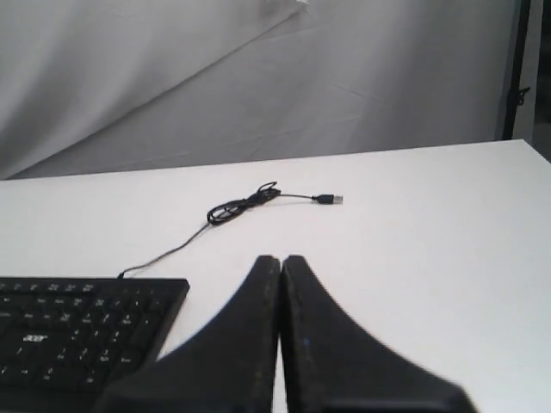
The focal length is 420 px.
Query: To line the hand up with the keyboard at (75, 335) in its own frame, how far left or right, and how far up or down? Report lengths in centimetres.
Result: 16.9 centimetres to the left; 17.1 centimetres down
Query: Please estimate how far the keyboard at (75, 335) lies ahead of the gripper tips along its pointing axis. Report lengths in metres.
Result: about 0.200 metres
